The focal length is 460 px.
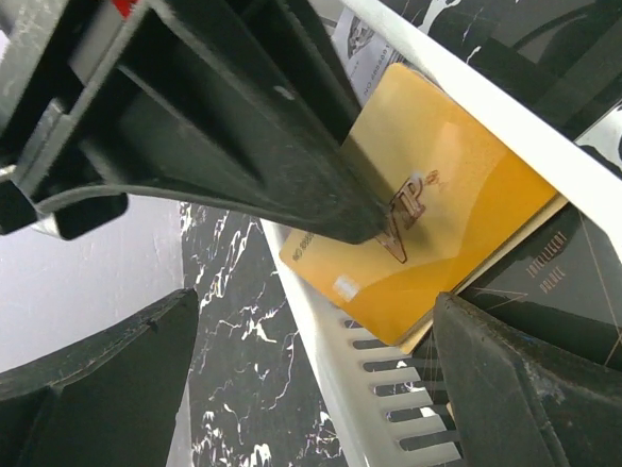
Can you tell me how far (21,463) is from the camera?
0.063m

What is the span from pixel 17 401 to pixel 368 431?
102 mm

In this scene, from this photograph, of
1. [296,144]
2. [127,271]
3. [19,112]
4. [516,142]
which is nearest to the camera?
[516,142]

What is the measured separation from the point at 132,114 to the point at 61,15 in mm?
31

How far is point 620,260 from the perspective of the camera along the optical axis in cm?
10.5

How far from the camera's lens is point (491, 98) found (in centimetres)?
10.1

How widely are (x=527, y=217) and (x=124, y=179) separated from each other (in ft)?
0.389

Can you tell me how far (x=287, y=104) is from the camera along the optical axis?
11.8 cm

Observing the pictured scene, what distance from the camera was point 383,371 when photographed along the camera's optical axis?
0.517 feet

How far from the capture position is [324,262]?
0.163 m

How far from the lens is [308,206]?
0.124m

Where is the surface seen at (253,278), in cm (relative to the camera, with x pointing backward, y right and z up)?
(-34.4, -4.2, -3.3)

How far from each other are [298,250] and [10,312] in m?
0.414

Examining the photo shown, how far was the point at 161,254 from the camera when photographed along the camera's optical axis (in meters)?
0.560

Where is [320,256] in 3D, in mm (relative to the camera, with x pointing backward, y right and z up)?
(-164, 4, -8)

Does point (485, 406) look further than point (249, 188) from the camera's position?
No

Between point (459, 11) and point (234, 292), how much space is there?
27.4cm

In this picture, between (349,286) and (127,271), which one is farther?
(127,271)

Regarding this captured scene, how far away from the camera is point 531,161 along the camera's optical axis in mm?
92

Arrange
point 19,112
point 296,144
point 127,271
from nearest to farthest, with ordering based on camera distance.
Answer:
point 296,144, point 19,112, point 127,271

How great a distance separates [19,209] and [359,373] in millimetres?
161

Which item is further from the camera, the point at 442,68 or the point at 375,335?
the point at 375,335

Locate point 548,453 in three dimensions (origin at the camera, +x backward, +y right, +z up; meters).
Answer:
(-0.074, 0.039, -0.036)
